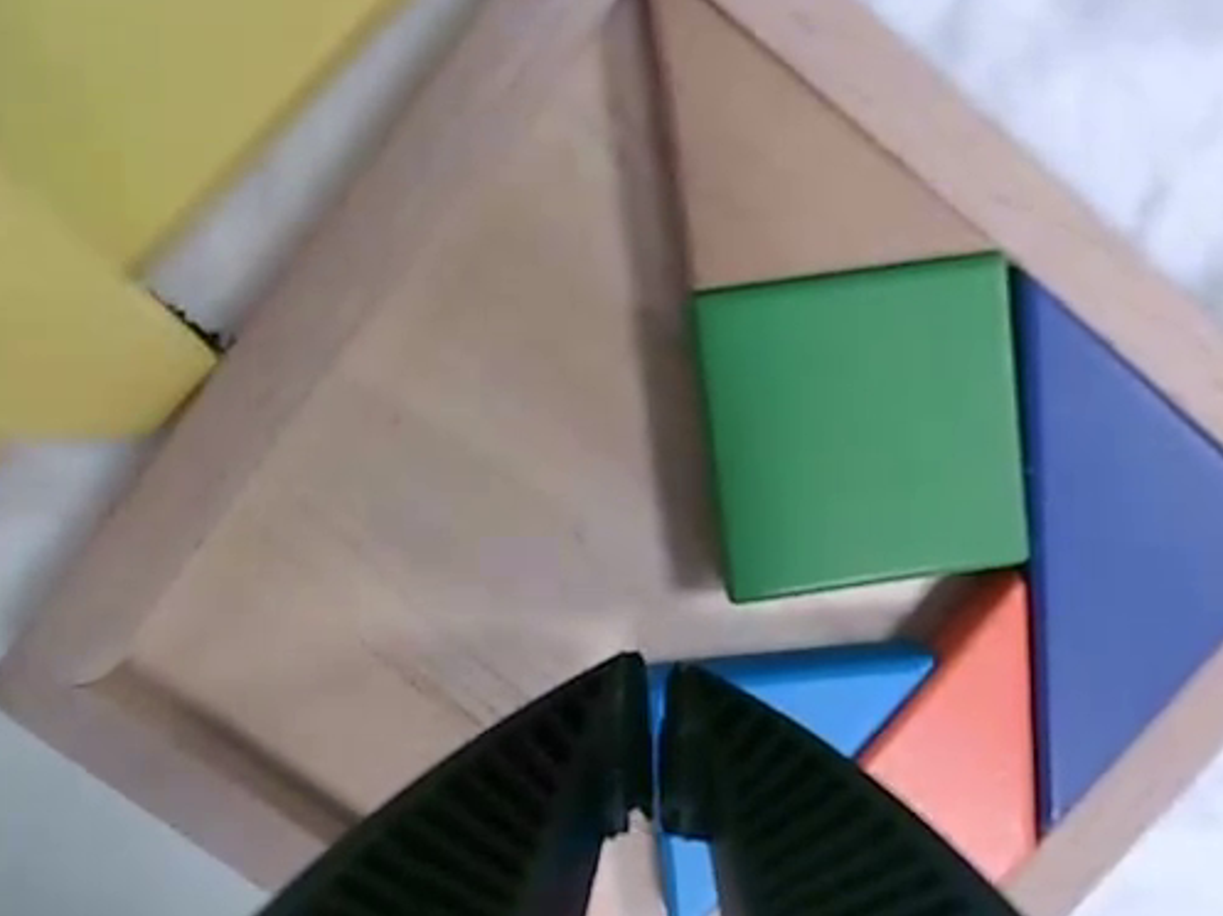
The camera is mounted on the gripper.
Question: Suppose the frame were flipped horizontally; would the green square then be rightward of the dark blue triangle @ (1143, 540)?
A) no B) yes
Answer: B

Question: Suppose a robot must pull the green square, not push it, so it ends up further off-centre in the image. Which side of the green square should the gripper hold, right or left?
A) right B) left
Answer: A

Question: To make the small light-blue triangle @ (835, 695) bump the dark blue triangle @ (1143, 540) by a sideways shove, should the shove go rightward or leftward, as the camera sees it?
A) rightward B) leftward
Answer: A

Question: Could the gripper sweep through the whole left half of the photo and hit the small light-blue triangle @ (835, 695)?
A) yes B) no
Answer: B

